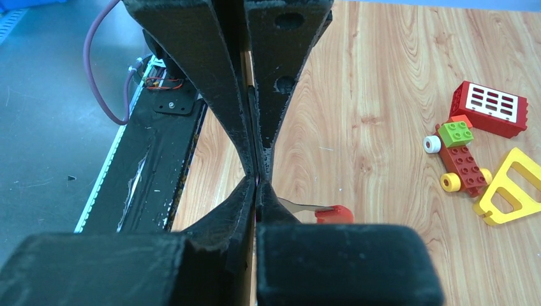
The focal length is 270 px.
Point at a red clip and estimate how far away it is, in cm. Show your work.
Location: (340, 215)
Edge pixels: (314, 214), (352, 214)
Apparent span = 352 - 314 = 38 px
Actual span ~ 5.2 cm
Depth = focal length * actual span / apparent span = 270 * 5.2 / 38 = 36.9 cm
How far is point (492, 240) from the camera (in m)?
0.37
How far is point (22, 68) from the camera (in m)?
0.54
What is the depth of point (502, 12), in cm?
58.3
